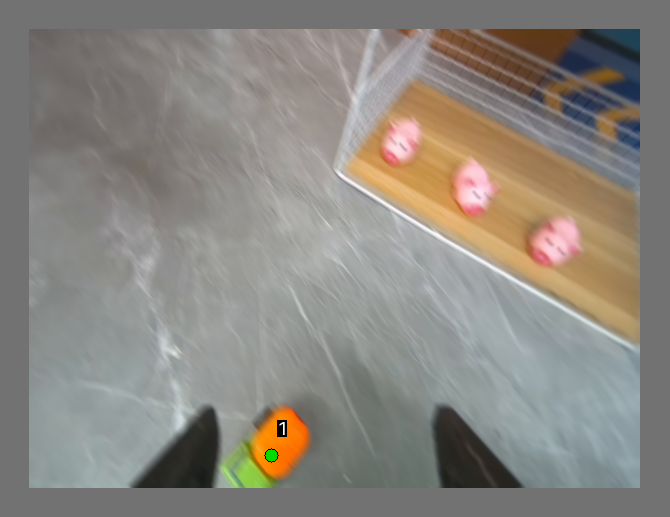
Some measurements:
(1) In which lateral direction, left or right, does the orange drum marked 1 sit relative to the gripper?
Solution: Confirmed: left.
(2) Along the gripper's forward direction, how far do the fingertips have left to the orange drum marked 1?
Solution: About 1.4 inches, forward only.
